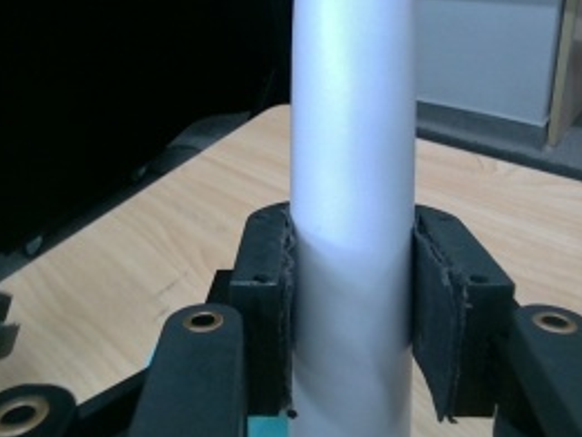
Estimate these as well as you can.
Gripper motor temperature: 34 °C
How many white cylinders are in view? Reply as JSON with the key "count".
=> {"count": 1}
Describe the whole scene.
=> A black two-jawed gripper is closed around a smooth white cylindrical object. Behind it is a light wood-grain tabletop, with a very dark area on the left and a pale grey surface at the upper right. A bit of teal shows low down behind the gripper.
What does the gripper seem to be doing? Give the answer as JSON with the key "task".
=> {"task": "gripping a white cylindrical object above a wooden table"}
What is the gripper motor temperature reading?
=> 34 °C
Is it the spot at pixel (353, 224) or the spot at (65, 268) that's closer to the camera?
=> The spot at pixel (353, 224).
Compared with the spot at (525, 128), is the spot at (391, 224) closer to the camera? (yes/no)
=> Yes.
